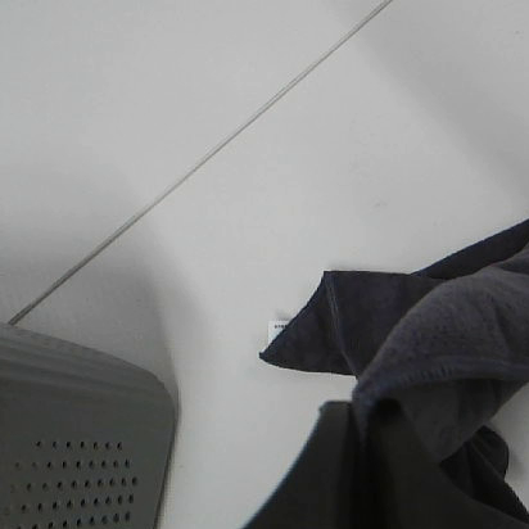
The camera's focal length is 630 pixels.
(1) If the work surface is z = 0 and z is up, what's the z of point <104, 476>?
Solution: It's 6.8 centimeters up.
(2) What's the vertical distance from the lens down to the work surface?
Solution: The camera is at 37.4 centimeters.
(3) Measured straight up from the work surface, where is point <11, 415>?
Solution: Its height is 14.4 centimeters.
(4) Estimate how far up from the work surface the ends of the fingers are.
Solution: The drop is 25.7 centimeters.
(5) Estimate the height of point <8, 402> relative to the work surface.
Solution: It's 14.7 centimeters up.
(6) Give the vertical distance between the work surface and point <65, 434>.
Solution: It's 10.5 centimeters up.
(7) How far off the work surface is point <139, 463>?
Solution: Its height is 4.0 centimeters.
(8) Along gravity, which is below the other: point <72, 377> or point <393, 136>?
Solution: It's point <393, 136>.
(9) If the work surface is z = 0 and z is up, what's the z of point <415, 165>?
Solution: It's 0.0 centimeters up.
